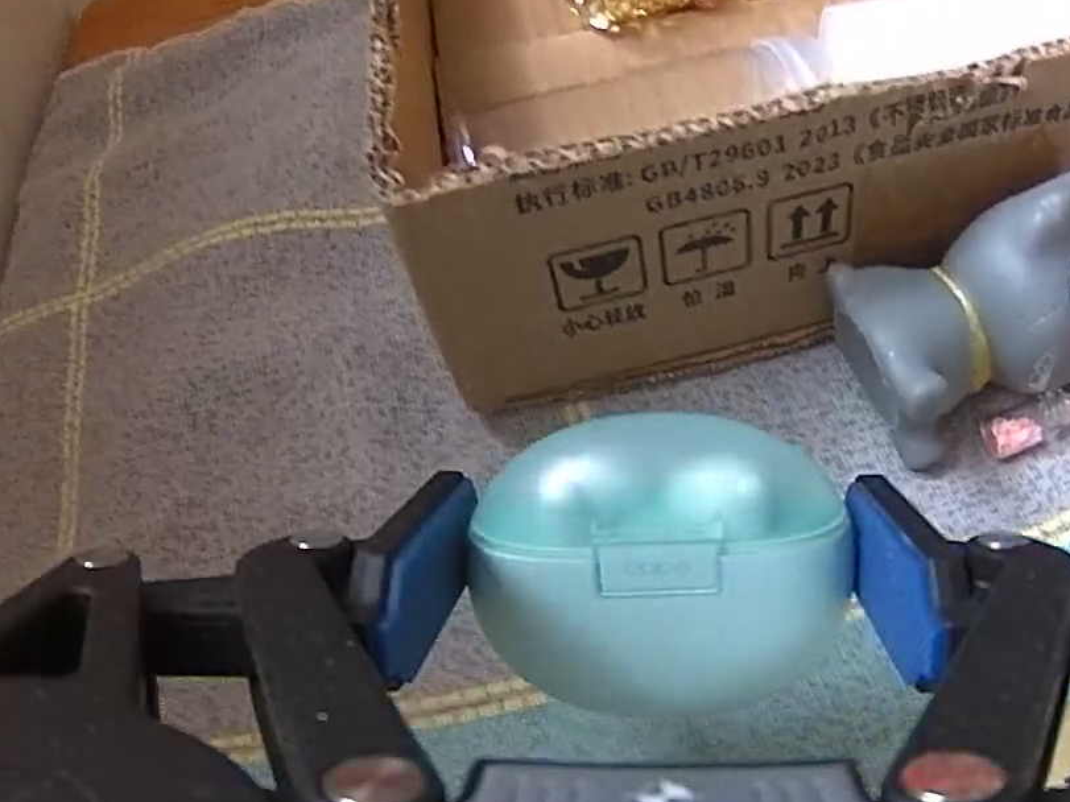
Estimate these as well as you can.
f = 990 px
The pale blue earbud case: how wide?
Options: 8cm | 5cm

5cm

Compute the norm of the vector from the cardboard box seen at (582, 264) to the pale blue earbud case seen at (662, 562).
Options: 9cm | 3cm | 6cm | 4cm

9cm

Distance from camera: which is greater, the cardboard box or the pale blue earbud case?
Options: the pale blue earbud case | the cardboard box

the cardboard box

